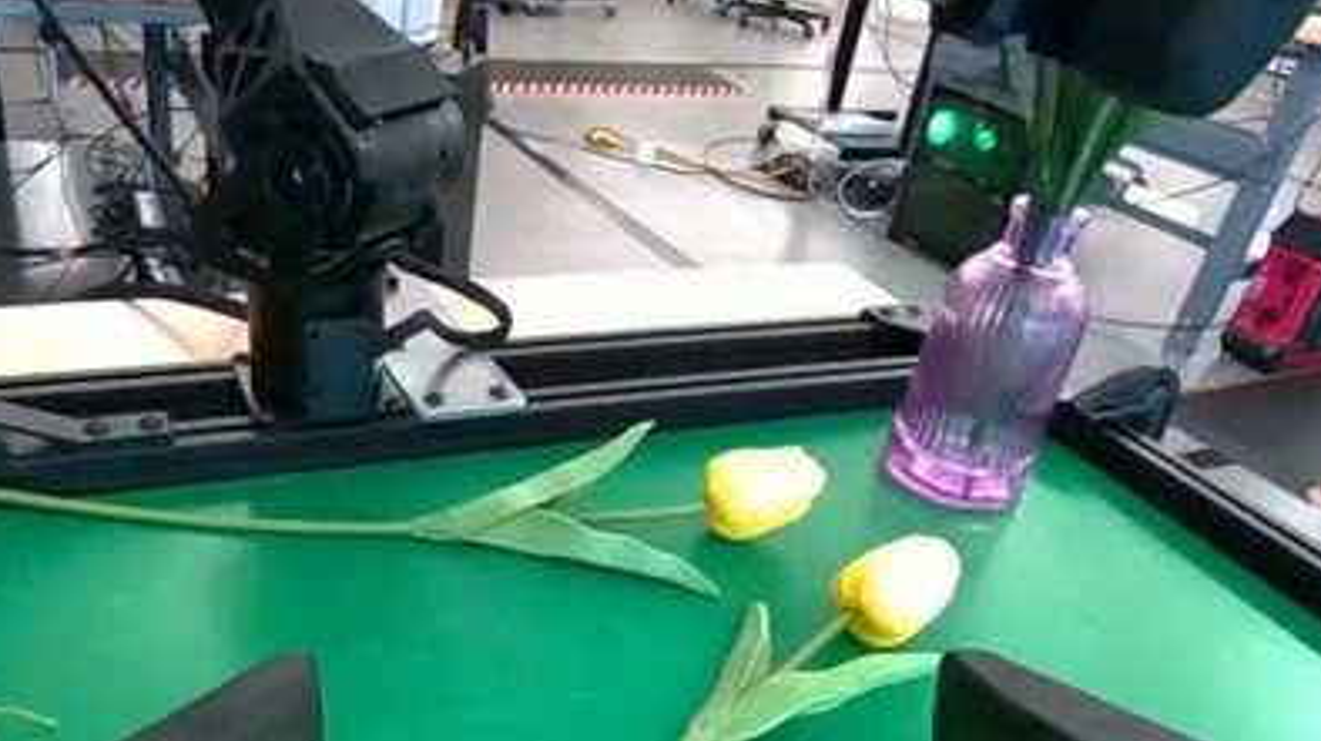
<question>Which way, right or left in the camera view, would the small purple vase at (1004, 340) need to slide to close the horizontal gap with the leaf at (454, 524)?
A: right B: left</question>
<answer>B</answer>
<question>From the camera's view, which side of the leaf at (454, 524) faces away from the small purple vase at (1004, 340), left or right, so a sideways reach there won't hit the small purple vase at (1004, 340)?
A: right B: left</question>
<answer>B</answer>
